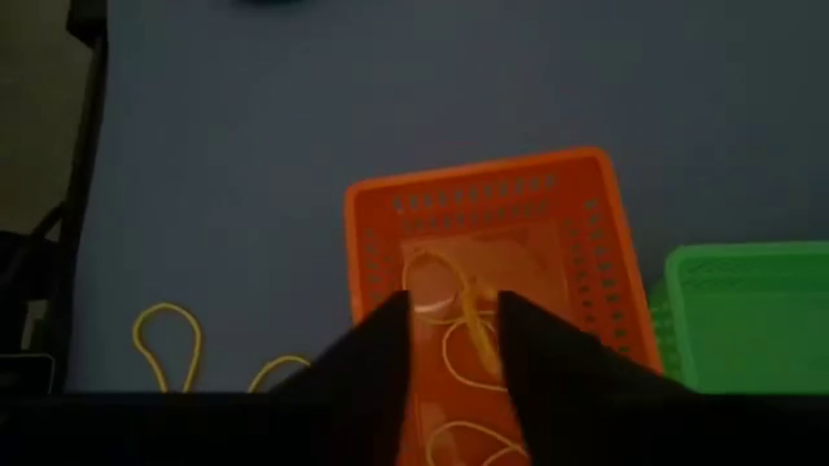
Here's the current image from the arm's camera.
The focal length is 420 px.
If this photo were printed mirror-reversed across a two-page spread, which page would the green basket at (741, 297) be on, left or right?

left

If the hand sits mid-frame, which side of it, right or left, has more room to spare because of the green basket at (741, 297)?

left

